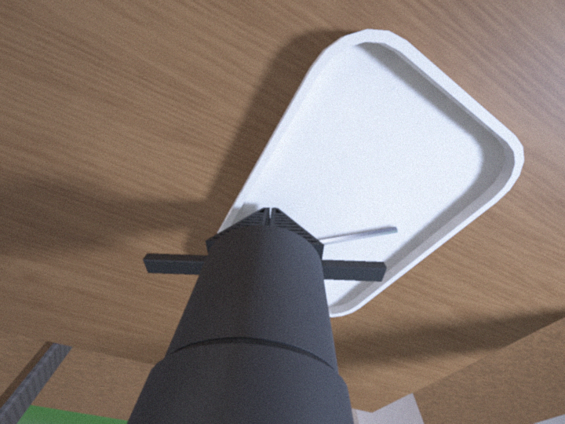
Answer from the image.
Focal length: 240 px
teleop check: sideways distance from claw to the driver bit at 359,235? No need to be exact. right by 7 cm
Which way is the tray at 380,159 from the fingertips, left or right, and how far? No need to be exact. right by 7 cm
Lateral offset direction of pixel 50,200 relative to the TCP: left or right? left
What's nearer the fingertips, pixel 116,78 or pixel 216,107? pixel 216,107
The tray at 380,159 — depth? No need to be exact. 15 cm
